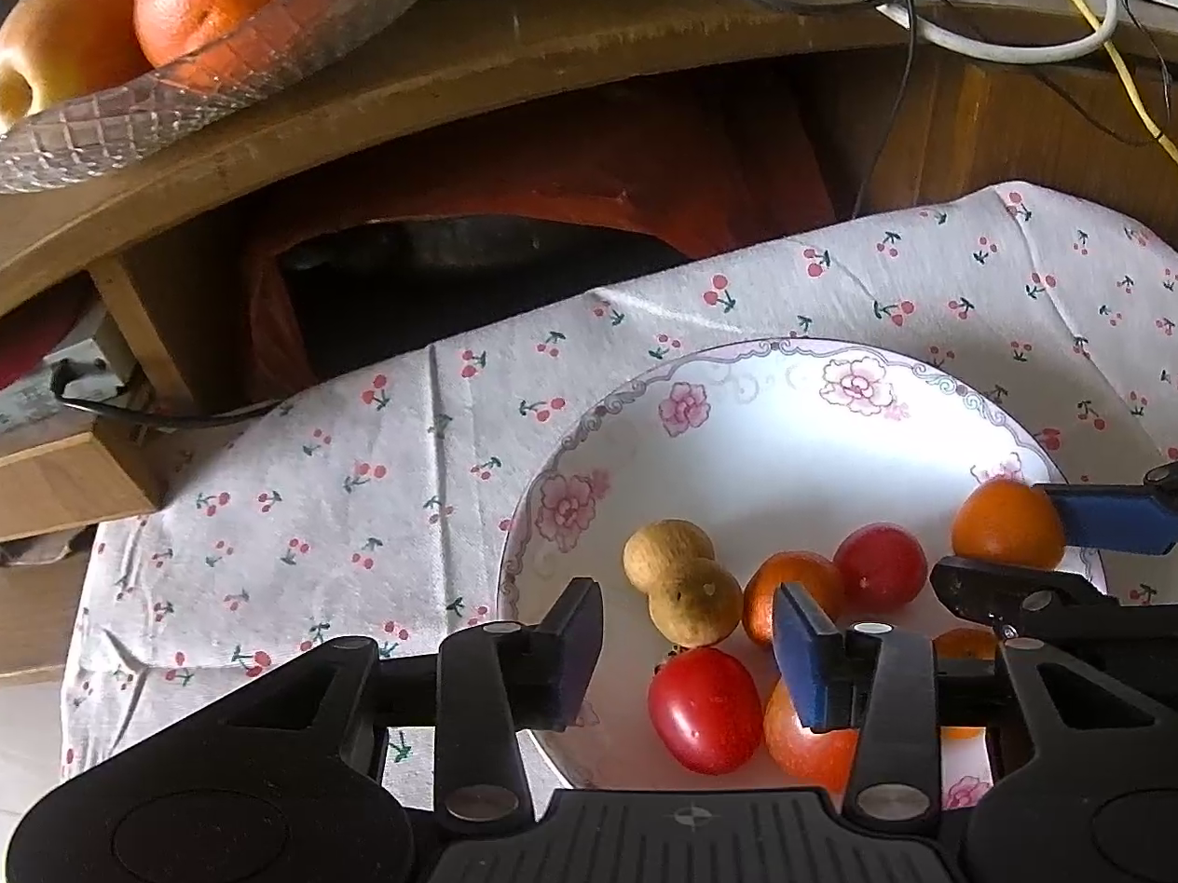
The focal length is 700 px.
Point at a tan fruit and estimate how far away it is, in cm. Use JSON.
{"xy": [664, 545], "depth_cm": 20.4}
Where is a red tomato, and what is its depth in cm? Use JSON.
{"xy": [701, 696], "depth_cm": 17.1}
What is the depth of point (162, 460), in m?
0.27
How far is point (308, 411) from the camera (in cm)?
28.1
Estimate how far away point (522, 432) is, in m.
0.27
